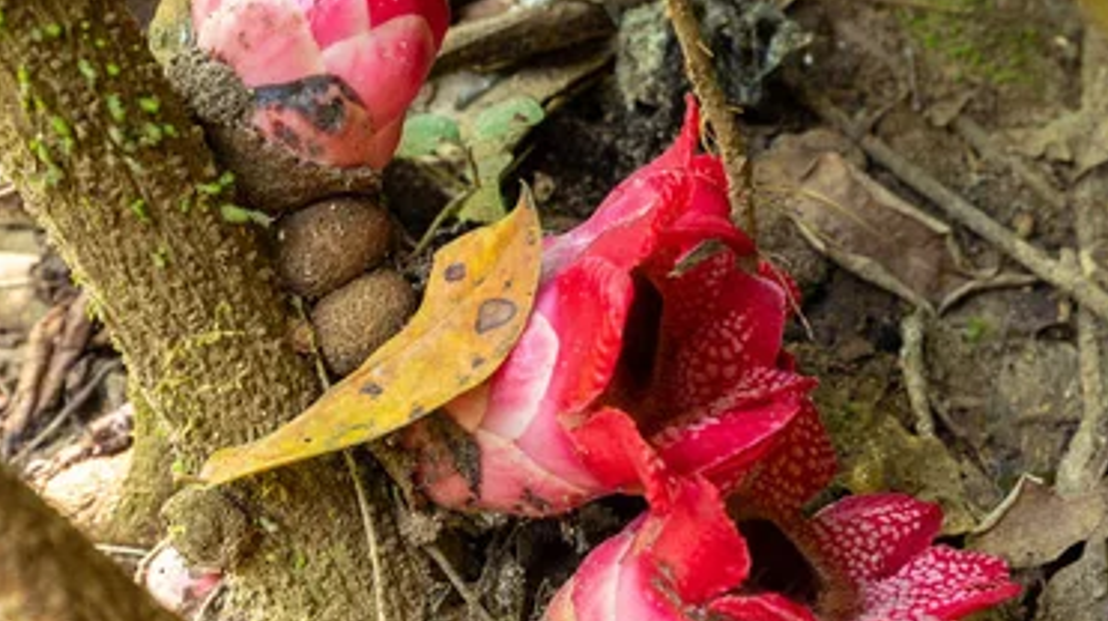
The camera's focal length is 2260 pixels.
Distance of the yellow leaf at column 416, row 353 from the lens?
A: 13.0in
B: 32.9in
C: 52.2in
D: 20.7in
D
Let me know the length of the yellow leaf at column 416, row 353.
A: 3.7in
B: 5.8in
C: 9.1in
A
